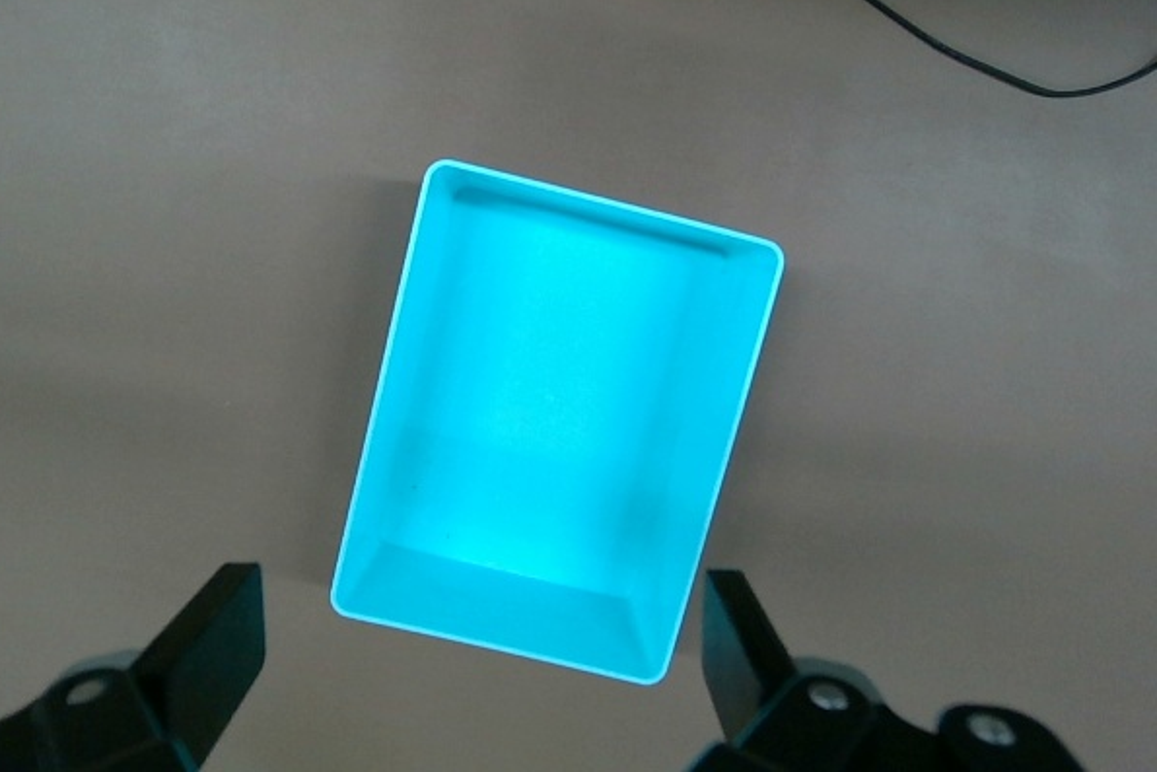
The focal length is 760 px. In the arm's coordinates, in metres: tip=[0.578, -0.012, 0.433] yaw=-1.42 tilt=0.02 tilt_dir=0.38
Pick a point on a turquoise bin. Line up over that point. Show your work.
Turquoise bin: at (576, 339)
Where the gripper would land: (523, 333)
Error right in the picture ≈ 0.042 m
Error up in the picture ≈ -0.005 m
Picture right, in the arm's axes = (cos(yaw), sin(yaw)) = (cos(-1.42), sin(-1.42)) = (0.150, -0.989)
Picture up, in the arm's axes = (-sin(yaw), cos(yaw)) = (0.989, 0.150)
Move = error right × picture right + error up × picture up = 0.042 × (0.150, -0.989) + (-0.005) × (0.989, 0.150) = (0.001, -0.042) m
Target = tip + move = (0.578, -0.012) + (0.001, -0.042) = (0.579, -0.054) m
Distance to move = √(0.001² + (-0.042)²) = 0.042 m
Lined up before moving (within 0.02 m)? 0.042 ≥ 0.02, so no
